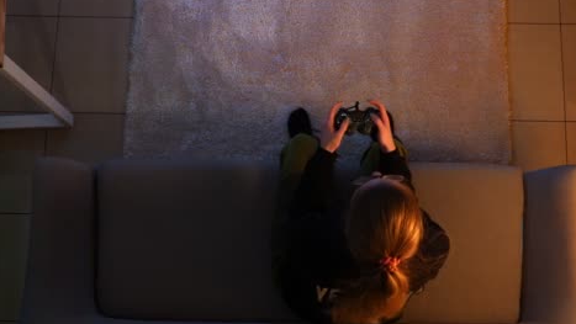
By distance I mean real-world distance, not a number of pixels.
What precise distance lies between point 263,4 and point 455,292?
1441mm

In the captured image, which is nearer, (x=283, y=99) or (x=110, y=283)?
(x=110, y=283)

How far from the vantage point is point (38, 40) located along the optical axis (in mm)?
2322

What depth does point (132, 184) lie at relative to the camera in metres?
1.69

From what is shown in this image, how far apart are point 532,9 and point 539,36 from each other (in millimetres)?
131

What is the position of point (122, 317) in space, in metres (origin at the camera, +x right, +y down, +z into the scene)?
(-0.53, 0.50, 1.65)

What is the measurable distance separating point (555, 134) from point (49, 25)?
2.29 m

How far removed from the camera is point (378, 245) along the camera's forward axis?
3.69 feet

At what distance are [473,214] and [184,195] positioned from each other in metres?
0.95

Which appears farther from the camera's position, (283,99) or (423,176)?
(283,99)

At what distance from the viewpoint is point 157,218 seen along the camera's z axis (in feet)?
5.49

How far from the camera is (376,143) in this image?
70.2 inches

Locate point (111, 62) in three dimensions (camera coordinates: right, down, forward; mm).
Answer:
(-779, -442, 2291)

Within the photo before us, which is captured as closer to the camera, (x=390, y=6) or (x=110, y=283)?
(x=110, y=283)

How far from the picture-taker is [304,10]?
2236mm

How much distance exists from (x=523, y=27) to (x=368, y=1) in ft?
2.34

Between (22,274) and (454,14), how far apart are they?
2.15 metres

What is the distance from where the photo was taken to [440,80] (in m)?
2.17

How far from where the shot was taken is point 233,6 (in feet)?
7.41

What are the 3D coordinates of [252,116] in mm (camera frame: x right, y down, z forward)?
(-152, -195, 2184)

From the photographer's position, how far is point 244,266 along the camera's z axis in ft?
5.38
